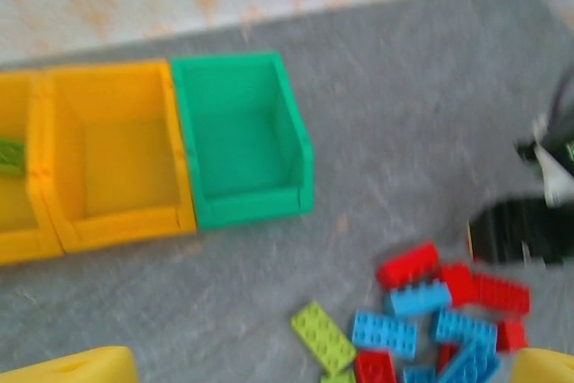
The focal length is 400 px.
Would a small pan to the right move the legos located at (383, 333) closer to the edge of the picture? No.
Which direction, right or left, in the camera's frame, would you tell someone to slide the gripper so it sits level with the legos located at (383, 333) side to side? Right.
